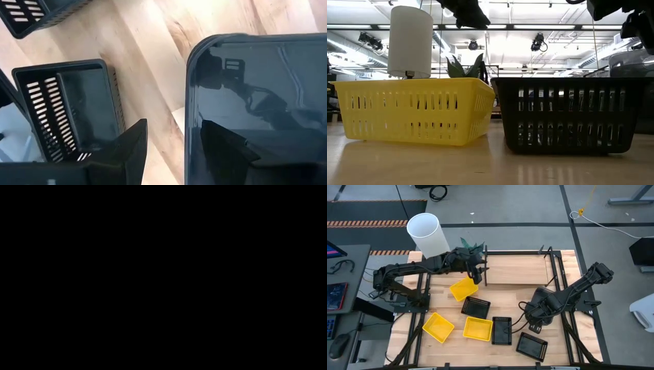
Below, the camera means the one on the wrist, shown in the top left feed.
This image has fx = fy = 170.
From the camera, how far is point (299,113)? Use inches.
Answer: Close to 8.2 in.
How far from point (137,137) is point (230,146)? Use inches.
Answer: roughly 1.6 in
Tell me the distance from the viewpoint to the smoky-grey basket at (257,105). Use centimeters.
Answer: Looks like 20.7 cm.
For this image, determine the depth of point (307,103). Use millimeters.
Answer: I'd estimate 203 mm.
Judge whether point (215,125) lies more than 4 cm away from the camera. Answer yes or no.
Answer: yes
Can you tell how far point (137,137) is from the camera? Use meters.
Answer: Point (137,137) sits about 0.077 m away.
